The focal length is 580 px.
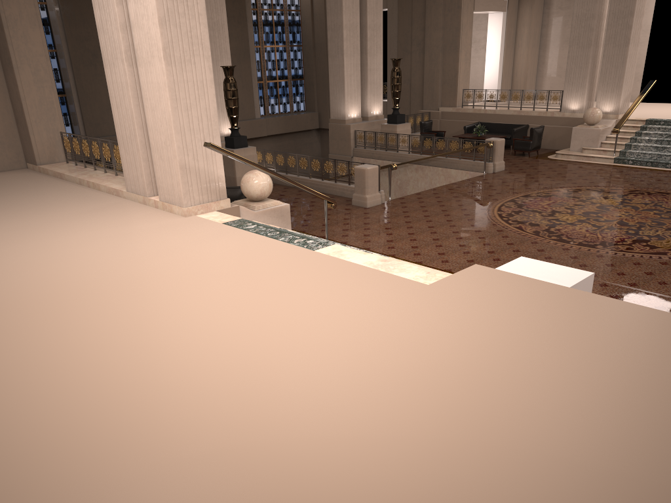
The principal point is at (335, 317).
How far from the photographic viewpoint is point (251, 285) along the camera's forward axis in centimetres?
541

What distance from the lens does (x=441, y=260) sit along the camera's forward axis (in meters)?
8.84

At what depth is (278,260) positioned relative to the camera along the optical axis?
6050 mm

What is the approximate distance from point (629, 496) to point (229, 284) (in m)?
3.81

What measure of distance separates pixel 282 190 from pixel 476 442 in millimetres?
11637

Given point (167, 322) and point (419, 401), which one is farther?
point (167, 322)

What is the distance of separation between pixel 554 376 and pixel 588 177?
1206cm

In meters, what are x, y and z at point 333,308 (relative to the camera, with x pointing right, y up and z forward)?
(-0.02, 0.08, 4.87)

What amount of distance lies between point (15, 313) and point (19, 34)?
8.50 metres

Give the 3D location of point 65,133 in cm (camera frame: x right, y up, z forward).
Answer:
(-534, 365, 1140)

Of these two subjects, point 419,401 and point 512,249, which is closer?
point 419,401

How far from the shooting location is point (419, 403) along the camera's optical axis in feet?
11.5

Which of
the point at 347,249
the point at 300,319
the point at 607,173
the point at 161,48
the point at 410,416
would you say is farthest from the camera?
the point at 607,173

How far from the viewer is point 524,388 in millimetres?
3608

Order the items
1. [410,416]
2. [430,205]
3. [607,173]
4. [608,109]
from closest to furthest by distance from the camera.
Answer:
[410,416] < [430,205] < [607,173] < [608,109]

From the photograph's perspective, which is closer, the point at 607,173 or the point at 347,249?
the point at 347,249

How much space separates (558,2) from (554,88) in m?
3.09

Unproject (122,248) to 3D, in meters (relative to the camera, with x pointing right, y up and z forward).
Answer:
(-2.46, 0.80, 6.65)

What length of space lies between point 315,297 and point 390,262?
3.70 ft

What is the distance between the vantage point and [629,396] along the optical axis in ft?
11.4

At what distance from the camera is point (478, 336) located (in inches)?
169

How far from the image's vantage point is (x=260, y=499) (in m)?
2.78

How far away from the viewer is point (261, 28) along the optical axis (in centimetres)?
2333
